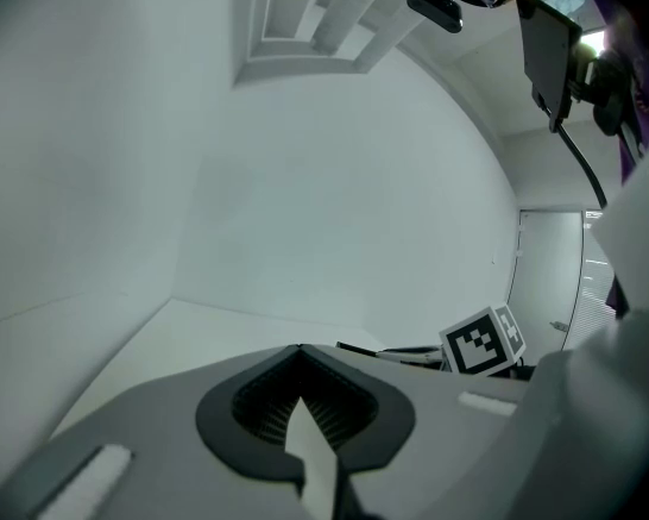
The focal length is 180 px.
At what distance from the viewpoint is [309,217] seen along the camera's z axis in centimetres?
65.7

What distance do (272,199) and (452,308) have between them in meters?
1.384

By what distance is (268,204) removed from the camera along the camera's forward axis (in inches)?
23.19

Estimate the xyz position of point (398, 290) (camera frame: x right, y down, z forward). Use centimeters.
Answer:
(38.5, 15.8, 89.7)

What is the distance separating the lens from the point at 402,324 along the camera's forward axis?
37.34 inches

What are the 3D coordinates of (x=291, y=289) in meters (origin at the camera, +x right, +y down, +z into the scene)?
(-0.124, 0.114, 0.668)

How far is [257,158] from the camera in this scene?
550mm

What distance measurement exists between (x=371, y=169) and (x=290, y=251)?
50.3 centimetres

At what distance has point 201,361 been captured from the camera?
0.980 ft

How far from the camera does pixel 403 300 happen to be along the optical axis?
921 mm

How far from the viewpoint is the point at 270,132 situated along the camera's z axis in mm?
552

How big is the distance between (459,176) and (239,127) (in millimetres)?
1338

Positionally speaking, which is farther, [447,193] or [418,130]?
[447,193]

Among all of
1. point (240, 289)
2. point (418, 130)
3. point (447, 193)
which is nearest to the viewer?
point (240, 289)

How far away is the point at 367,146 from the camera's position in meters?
0.717

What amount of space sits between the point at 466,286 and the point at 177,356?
170.4 cm

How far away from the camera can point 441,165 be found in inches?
37.03

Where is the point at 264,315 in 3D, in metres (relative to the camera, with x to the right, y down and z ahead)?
(-0.224, 0.212, 0.634)

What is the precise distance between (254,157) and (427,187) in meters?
0.882

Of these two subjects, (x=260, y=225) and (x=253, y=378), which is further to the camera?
(x=260, y=225)

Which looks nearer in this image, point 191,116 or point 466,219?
point 191,116

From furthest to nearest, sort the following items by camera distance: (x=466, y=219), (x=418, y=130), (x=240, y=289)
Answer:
1. (x=466, y=219)
2. (x=418, y=130)
3. (x=240, y=289)

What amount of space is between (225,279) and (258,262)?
13.2cm
